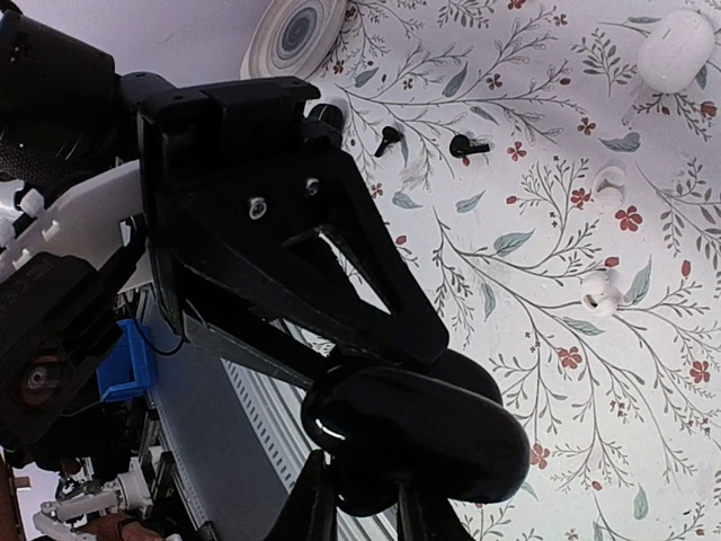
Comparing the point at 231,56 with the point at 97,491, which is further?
the point at 97,491

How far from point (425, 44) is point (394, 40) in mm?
42

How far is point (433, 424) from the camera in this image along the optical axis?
0.256 ft

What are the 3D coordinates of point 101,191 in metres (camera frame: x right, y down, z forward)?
(-0.080, -0.024, 0.099)

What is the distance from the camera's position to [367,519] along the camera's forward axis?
1.058 ft

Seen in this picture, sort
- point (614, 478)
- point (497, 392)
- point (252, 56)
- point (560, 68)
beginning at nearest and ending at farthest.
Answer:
point (497, 392) < point (614, 478) < point (560, 68) < point (252, 56)

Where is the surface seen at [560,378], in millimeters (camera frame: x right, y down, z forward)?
(130, 72, 222)

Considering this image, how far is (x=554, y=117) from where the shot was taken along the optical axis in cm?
23.1

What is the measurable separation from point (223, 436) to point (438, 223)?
1.494 feet

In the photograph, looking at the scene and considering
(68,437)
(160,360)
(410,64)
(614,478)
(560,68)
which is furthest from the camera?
(68,437)

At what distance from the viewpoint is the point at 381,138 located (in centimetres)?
33.9

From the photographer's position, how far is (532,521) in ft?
0.721

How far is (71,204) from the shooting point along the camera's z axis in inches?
3.57

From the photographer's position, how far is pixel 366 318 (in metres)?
0.095

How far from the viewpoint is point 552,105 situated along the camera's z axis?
23.1cm

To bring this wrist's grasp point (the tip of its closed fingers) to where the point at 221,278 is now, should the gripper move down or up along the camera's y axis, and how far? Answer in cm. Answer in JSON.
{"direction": "up", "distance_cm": 4.9}

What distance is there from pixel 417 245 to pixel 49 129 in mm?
262

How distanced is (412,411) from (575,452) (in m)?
0.205

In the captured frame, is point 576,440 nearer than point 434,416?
No

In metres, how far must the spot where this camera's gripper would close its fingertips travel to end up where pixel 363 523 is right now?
0.309

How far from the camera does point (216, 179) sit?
0.329 ft

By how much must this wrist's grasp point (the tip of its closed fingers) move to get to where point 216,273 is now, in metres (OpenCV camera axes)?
(-0.040, -0.051, 0.005)

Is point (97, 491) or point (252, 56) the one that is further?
point (97, 491)

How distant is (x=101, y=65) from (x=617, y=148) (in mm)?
285

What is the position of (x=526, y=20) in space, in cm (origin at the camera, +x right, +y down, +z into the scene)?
(13.0, -19.5, 24.1)

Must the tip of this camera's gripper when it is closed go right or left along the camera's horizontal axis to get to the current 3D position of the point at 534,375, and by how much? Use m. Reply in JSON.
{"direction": "right", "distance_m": 0.115}
